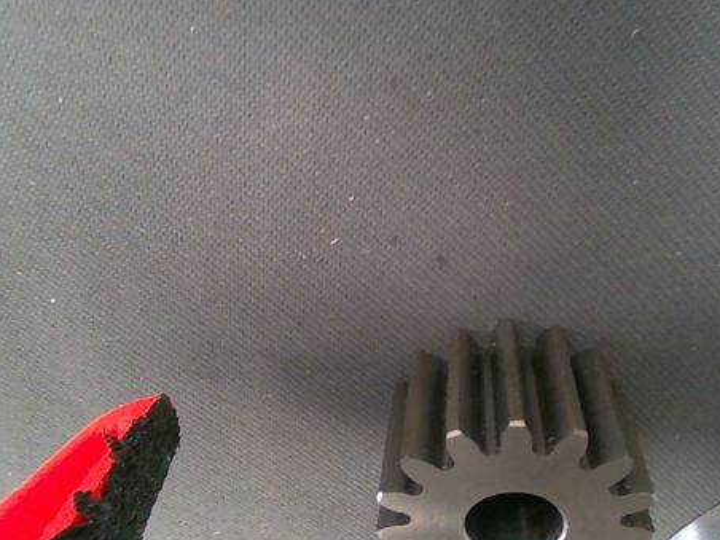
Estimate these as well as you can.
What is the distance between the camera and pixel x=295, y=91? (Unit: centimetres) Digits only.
8.6
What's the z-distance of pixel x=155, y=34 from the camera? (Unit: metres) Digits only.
0.085
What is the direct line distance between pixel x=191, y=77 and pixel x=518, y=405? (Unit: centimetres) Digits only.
6.4
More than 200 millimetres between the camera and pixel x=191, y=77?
no
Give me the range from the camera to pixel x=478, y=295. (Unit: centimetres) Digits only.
9.8
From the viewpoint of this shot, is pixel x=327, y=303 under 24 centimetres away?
yes
